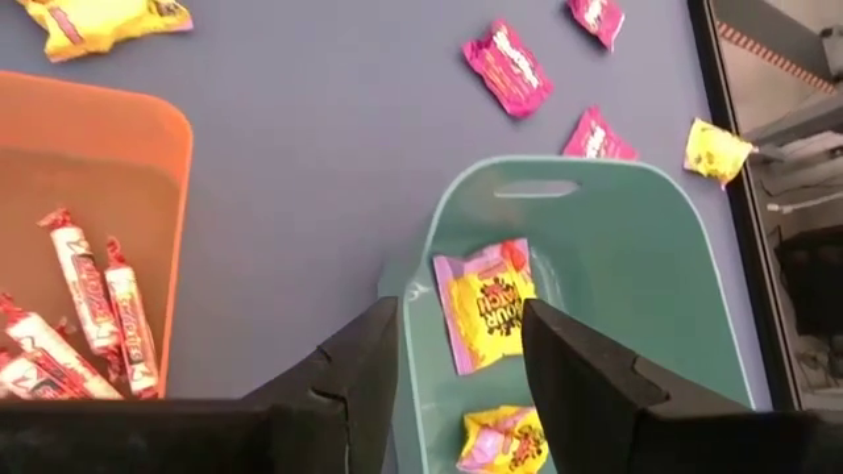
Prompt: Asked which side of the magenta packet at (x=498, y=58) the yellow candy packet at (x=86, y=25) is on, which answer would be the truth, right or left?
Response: left

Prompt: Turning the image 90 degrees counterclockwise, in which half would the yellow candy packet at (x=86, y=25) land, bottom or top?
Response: bottom

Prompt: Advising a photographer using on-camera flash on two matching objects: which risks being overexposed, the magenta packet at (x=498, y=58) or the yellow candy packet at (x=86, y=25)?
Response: the yellow candy packet

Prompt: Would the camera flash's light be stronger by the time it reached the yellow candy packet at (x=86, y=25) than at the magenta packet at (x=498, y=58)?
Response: yes

